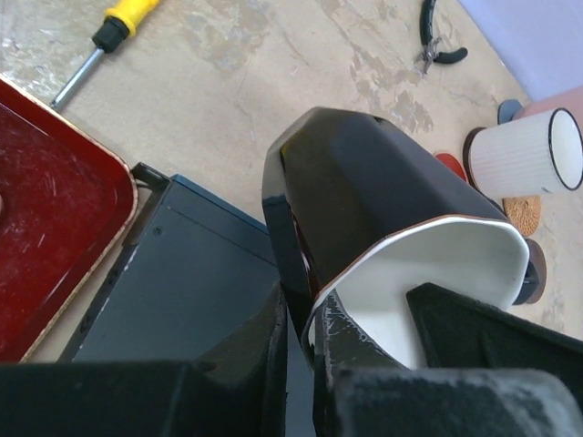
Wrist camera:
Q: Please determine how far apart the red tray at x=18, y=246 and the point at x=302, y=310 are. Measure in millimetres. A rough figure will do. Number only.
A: 185
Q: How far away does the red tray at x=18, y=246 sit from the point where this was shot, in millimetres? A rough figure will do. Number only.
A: 222
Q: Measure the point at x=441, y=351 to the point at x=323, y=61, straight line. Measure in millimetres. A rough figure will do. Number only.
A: 281
